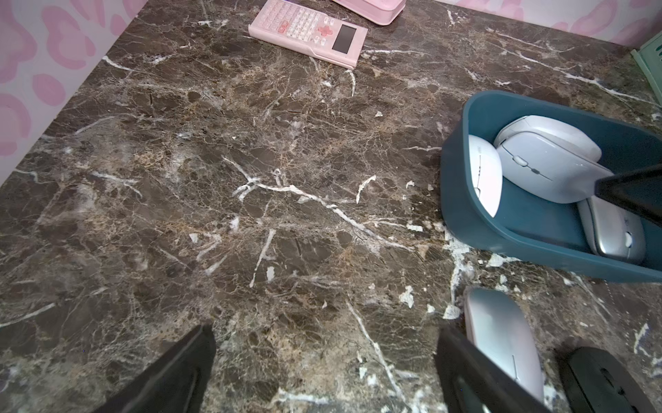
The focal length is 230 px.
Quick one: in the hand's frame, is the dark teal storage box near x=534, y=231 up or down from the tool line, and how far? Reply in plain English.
The TCP, moving up or down in gripper coordinates to center on the dark teal storage box near x=534, y=231, needs to go 5.5 cm down.
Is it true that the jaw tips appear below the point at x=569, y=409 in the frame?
No.
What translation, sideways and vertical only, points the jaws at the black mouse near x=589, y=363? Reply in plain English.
23.6 cm right and 12.1 cm down in the tool frame.
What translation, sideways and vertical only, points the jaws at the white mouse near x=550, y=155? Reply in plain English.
24.5 cm right and 2.1 cm up in the tool frame.
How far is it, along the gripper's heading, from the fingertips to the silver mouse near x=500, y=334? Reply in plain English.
The silver mouse near x=500, y=334 is 7.0 cm ahead.
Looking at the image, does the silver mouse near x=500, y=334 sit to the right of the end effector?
Yes.
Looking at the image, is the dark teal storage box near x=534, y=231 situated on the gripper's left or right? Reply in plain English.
The answer is right.
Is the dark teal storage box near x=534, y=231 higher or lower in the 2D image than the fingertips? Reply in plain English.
The dark teal storage box near x=534, y=231 is higher in the 2D image.
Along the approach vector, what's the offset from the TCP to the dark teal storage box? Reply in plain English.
Around 16.0 cm to go.
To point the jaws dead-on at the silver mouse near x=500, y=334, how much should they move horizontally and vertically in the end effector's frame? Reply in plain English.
In the end effector's frame, pointing the fingers straight at the silver mouse near x=500, y=334 calls for a shift of 15.4 cm right and 9.7 cm down.
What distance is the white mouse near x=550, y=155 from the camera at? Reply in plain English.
The camera is 24.9 cm from the white mouse near x=550, y=155.
